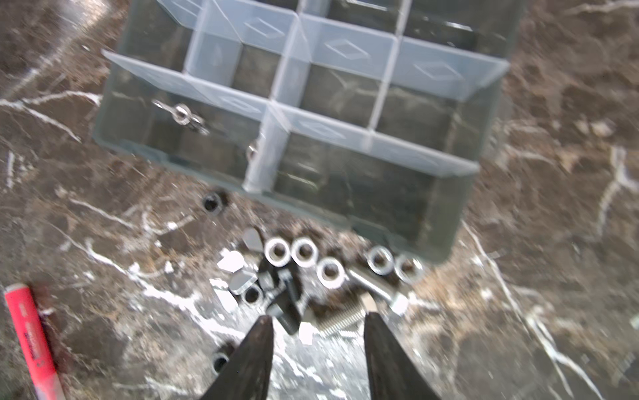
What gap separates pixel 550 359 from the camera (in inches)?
7.29

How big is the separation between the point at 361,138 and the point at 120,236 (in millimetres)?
262

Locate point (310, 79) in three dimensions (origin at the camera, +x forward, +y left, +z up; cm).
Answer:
(21.5, 0.8, 10.6)

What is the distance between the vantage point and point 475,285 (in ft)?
0.637

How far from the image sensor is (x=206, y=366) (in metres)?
0.220

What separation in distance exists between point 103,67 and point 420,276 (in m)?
0.382

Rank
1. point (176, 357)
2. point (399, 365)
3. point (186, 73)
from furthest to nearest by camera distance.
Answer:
1. point (176, 357)
2. point (186, 73)
3. point (399, 365)

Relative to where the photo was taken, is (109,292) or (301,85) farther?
(109,292)

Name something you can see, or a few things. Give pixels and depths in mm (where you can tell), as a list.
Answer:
- silver wing nut (181, 116): 214 mm
- pink pen (31, 342)
- black nut (211, 202): 218 mm

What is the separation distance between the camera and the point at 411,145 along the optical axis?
0.485ft

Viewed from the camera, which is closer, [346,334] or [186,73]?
[186,73]

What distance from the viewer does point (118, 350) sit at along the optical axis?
23.2cm

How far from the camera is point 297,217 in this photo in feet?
0.704

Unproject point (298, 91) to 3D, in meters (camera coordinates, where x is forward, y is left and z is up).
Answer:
(0.203, 0.019, 0.091)

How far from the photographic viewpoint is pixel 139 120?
0.720ft

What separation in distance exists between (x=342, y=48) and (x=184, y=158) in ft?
0.586

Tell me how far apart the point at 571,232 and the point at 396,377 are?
227mm

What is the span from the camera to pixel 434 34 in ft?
0.667
